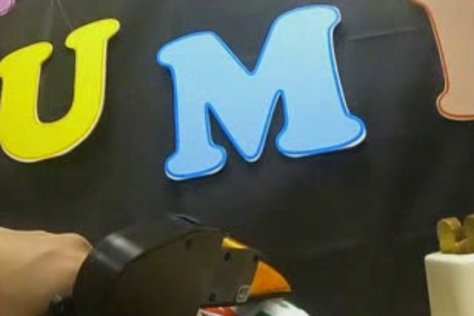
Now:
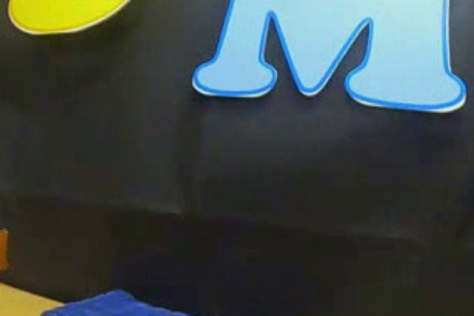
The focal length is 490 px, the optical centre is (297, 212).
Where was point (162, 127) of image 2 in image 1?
[153, 211]
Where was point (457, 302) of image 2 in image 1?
[407, 282]
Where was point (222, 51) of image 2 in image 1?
[180, 143]
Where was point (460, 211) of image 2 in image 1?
[389, 215]
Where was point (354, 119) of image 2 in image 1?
[290, 169]
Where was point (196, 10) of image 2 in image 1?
[150, 114]
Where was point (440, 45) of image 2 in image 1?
[337, 95]
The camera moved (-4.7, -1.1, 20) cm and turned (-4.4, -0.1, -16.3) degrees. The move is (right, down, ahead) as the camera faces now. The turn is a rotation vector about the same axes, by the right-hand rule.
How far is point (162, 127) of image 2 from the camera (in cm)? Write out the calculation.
Match in image 1: (153, 211)
Lens distortion: too large to triangulate
Depth ≈ 63.0 cm
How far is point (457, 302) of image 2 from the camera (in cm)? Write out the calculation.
Match in image 1: (407, 282)
Lens distortion: too large to triangulate
Depth ≈ 56.7 cm
